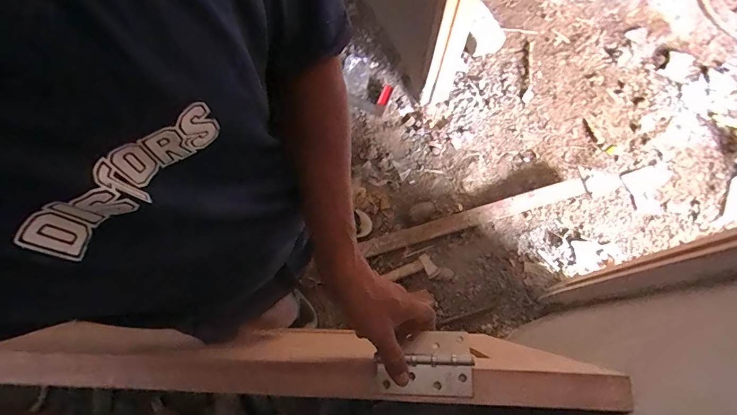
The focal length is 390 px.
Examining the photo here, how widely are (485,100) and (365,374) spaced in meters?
1.36

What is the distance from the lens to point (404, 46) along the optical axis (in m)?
1.43

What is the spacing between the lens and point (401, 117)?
1.52 meters

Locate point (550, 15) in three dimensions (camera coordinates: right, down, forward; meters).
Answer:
(0.774, -0.817, 1.678)

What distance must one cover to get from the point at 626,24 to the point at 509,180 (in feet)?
2.84

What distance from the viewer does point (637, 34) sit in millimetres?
1639

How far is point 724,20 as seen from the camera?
5.264 feet

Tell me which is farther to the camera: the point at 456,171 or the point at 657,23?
the point at 657,23

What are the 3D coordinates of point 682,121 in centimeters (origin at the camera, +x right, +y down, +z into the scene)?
(122.5, -33.6, 154.0)

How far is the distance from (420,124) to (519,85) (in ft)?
1.44

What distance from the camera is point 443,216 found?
4.551 ft

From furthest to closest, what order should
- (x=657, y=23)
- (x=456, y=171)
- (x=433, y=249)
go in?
(x=657, y=23)
(x=456, y=171)
(x=433, y=249)

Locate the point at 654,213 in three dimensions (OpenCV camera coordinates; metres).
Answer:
(1.040, 0.022, 1.434)

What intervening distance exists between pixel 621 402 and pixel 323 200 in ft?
1.18

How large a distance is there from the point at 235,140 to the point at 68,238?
15.5 cm

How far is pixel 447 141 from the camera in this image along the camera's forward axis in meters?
1.50

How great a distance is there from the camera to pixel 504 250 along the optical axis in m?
1.37

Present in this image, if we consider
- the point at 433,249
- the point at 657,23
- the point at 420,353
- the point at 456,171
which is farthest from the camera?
the point at 657,23

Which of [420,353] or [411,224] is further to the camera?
[411,224]

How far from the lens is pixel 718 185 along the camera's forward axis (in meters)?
1.46

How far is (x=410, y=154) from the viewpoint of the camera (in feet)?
4.93

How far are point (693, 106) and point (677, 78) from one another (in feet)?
0.43

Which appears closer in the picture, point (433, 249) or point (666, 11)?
point (433, 249)
